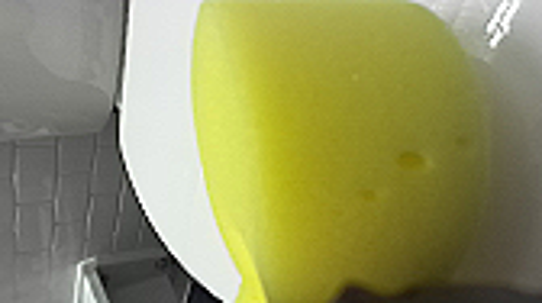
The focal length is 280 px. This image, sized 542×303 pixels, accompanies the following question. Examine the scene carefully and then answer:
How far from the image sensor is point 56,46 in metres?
0.414

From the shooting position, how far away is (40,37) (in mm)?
397

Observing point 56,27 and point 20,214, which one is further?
point 20,214

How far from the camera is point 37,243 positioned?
74.3 centimetres

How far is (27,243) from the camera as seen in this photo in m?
0.726

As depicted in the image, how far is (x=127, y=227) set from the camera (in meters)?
0.900

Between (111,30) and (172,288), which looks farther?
(172,288)

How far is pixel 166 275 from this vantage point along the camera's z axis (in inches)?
43.54

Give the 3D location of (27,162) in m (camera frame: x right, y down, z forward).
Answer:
(-0.539, 0.020, 0.639)

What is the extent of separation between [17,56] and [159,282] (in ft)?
3.106

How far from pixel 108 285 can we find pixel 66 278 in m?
0.142

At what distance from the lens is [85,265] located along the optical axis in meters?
0.870

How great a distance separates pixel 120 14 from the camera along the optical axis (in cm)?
44.5

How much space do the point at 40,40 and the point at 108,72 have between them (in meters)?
0.095

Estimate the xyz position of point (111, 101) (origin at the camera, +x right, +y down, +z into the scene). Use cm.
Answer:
(-27.0, -9.3, 49.9)

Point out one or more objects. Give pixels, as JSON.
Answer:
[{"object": "white lid", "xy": [162, 162]}, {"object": "sponge", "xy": [340, 153]}]

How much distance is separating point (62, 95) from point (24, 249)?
53.6 centimetres
